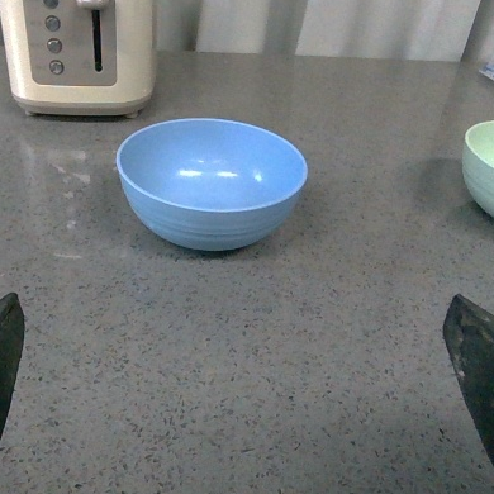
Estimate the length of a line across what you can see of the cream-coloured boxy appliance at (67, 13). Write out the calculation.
Physical span ≈ 14.6 cm
Edge pixels: (0, 13), (153, 13)
Apparent span = 153 - 0 = 153 px
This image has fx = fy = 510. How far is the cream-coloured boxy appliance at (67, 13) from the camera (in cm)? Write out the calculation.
Depth = focal length · physical span / apparent span = 510 · 14.6 / 153 = 48.7 cm
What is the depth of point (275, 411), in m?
0.250
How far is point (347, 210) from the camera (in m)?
0.410
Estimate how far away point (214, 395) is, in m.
0.257
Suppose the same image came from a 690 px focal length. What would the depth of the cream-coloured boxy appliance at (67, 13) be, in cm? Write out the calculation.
Depth = focal length · physical span / apparent span = 690 · 14.6 / 153 = 65.8 cm
